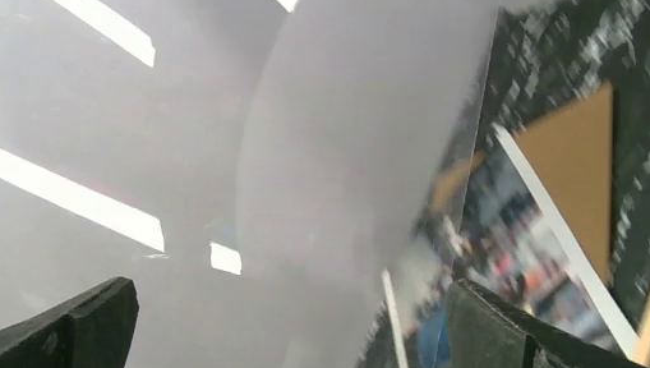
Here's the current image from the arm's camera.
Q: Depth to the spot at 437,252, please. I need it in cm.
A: 77.1 centimetres
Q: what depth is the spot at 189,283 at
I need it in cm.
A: 79.5 centimetres
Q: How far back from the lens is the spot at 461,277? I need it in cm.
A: 69.2 centimetres
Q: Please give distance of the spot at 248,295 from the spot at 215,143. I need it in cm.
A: 23.0 centimetres
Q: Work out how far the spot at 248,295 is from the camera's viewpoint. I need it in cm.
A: 82.1 centimetres
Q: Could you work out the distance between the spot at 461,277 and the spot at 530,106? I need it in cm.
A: 23.7 centimetres
